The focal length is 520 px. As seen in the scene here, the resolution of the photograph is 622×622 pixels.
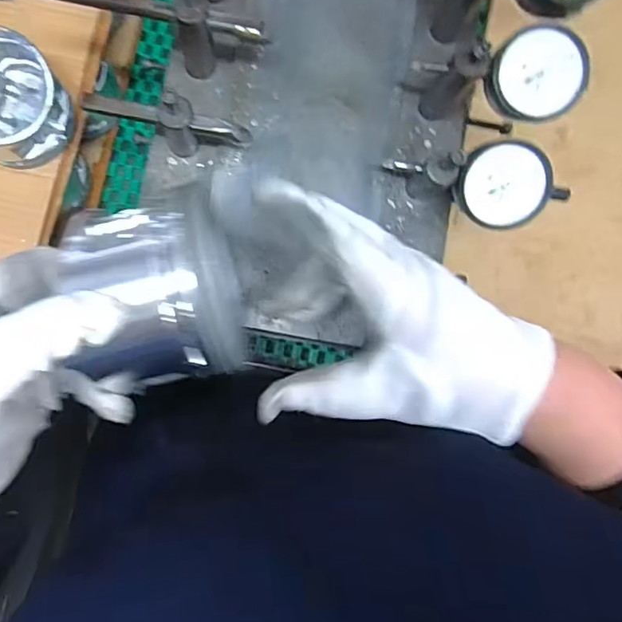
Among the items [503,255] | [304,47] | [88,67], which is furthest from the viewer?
[503,255]

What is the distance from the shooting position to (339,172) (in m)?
0.365

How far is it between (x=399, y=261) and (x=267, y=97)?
0.190 m

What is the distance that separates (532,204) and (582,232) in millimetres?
250

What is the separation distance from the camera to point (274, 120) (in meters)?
0.357

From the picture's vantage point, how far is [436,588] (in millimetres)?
244

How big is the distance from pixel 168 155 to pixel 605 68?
490mm

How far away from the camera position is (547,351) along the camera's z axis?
255 mm

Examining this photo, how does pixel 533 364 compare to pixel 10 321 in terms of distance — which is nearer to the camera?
pixel 10 321

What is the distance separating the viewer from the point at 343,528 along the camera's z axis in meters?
0.248

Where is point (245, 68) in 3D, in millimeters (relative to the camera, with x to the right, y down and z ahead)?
(-48, -175, 359)

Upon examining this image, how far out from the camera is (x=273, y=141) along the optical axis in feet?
1.170

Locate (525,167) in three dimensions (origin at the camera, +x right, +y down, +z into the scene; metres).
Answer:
(0.128, -0.088, 0.327)

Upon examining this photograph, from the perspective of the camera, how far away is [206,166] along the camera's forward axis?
0.360m

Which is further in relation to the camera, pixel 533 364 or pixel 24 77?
pixel 24 77

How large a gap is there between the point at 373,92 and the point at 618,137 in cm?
33.3

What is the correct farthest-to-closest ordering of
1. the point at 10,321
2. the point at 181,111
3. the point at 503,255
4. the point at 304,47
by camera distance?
the point at 503,255
the point at 304,47
the point at 181,111
the point at 10,321

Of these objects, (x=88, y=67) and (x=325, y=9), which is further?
(x=88, y=67)

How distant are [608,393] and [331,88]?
9.91 inches

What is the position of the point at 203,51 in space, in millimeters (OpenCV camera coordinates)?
(-74, -178, 335)

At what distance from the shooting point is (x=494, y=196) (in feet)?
1.099

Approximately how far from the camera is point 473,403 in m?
0.243

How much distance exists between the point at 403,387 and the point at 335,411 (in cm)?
3.2
